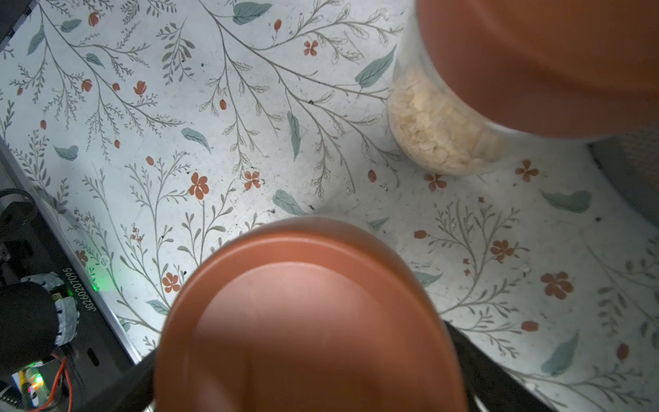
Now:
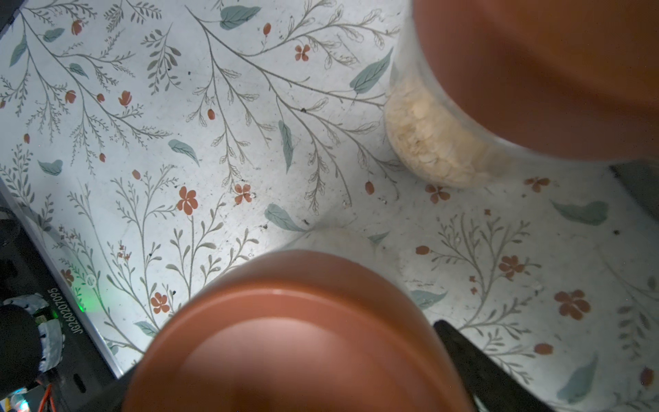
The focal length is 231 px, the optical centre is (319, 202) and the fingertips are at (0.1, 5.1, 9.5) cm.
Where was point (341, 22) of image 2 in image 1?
[348, 19]
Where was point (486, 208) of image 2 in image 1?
[480, 196]
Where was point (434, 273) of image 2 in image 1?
[431, 256]
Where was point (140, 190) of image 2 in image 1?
[154, 176]
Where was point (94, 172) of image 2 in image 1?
[108, 158]
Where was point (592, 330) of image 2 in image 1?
[574, 309]
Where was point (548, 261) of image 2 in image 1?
[536, 245]
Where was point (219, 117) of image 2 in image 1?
[231, 107]
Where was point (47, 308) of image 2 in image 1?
[63, 286]
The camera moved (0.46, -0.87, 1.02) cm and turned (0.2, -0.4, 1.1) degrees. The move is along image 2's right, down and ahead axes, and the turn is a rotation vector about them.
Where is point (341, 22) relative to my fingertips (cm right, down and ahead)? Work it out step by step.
Match in image 1: (348, 19)
Lens distortion: small
Corrected for the turn = (348, 19) rotated by (-0.2, 0.4, -1.1) degrees = (346, 20)
Disparity in x = 346 - 341 = 5 px, too small to triangulate
Depth ≈ 15.7 cm
Right of the camera ≈ 1.5 cm
Down from the camera ≈ -11.4 cm
From the fingertips = (right, down, depth) - fingertips = (1.5, -11.4, 15.7) - (0.1, 5.1, 9.5) = (1.4, -16.5, 6.2) cm
Would the fingertips close on that exact spot? no
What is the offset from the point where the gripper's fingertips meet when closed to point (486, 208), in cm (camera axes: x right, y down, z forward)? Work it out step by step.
Match in image 1: (480, 196)
Lens distortion: small
Corrected for the turn = (480, 196) rotated by (-0.2, 0.4, -1.1) degrees = (482, 194)
Disparity in y = 194 - 208 = -14 px
Pixels from centre = 194 - 202 = -8 px
Depth = (focal length × move down - pixels from centre × move ahead) / disparity = (231 × (-0.87) - (-8) × 1.02) / (-14) = (-200.97 - (-8.16)) / (-14) = -192.81 / (-14) = 13.8 cm
Right of the camera = (x - centre x) × depth / focal length = (486 - 319) × 13.8 / 231 = 10.0 cm
Down from the camera = (y - centre y) × depth / focal length = (208 - 202) × 13.8 / 231 = 0.4 cm
From the fingertips = (right, down, depth) - fingertips = (10.0, 0.4, 13.8) - (0.1, 5.1, 9.5) = (9.9, -4.7, 4.3) cm
Would the fingertips close on that exact spot? no
